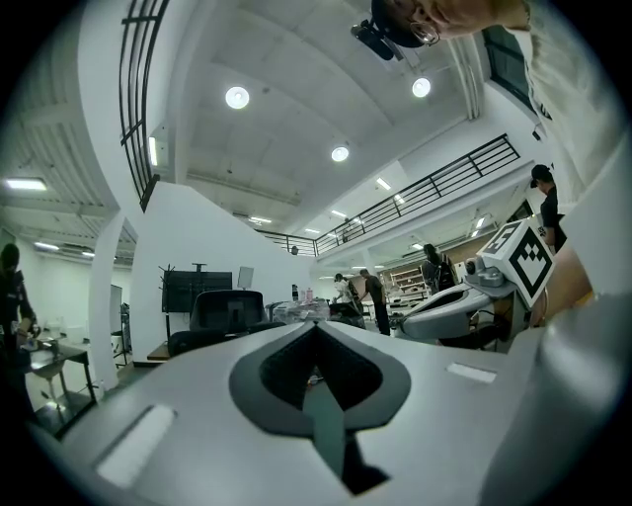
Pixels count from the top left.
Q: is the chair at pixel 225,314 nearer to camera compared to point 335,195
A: yes
